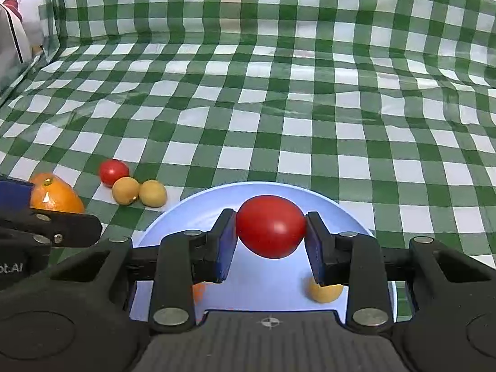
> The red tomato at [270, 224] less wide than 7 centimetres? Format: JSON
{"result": true}
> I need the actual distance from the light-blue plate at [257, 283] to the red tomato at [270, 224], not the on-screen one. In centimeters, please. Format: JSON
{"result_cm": 14.2}
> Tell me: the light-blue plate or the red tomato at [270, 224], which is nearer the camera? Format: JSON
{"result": "red tomato"}
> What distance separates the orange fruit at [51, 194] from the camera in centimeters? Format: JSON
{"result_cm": 15.8}
